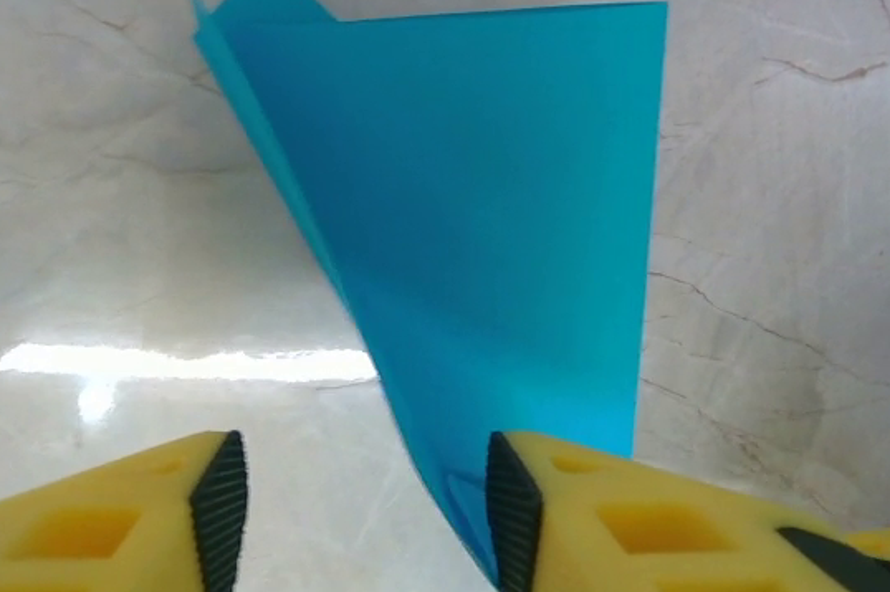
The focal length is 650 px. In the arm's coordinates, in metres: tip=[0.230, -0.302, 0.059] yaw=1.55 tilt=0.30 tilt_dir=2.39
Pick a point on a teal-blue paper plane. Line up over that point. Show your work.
Teal-blue paper plane: at (459, 162)
Spot straight below the gripper: (320, 345)
Error right in the picture ≈ 0.026 m
Error up in the picture ≈ 0.038 m
Picture right, in the arm's axes = (cos(yaw), sin(yaw)) = (cos(1.55), sin(1.55)) = (0.021, 1.000)
Picture up, in the arm's axes = (-sin(yaw), cos(yaw)) = (-1.000, 0.021)
Move = error right · picture right + error up · picture up = 0.026 · (0.021, 1.000) + 0.038 · (-1.000, 0.021) = (-0.037, 0.027) m
Goal = tip + move = (0.230, -0.302) + (-0.037, 0.027) = (0.193, -0.275) m
Distance to move = √((-0.037)² + 0.027²) = 0.046 m
Lined up to begin with (within 0.02 m)? 0.046 ≥ 0.02, so no
